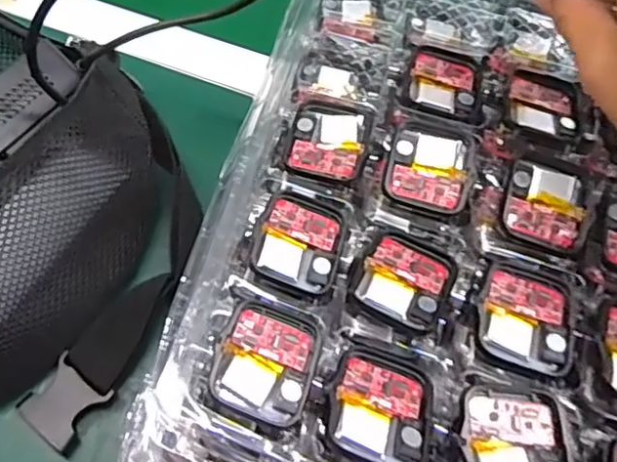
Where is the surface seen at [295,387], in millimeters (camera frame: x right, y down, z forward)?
(-7, 58, 240)

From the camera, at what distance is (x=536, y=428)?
0.254 m

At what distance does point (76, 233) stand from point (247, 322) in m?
0.129

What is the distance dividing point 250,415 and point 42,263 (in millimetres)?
141

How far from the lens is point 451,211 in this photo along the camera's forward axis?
0.291 meters

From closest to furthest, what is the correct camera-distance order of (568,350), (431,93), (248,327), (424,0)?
(248,327) → (568,350) → (431,93) → (424,0)

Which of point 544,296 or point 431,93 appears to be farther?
point 431,93

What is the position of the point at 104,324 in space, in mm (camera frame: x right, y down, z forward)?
(-121, 55, 351)

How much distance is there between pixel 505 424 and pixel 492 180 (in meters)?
0.112

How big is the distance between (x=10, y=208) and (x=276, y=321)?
141 mm

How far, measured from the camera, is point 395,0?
0.358 meters

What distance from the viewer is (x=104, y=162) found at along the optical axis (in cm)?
32.3

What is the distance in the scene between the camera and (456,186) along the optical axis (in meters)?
0.293

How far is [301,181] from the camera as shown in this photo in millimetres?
292

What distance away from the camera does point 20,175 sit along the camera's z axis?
10.82 inches

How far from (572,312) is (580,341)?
1.2 cm

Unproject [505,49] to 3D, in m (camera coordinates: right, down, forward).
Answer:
(0.107, -0.103, 0.353)

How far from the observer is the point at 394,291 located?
270mm

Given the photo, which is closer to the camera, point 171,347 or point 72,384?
point 171,347

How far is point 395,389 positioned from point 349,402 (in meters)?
0.020

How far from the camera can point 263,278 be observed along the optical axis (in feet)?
0.867

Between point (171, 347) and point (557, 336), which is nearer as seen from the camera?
point (171, 347)

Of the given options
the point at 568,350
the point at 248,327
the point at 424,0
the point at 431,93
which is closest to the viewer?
the point at 248,327
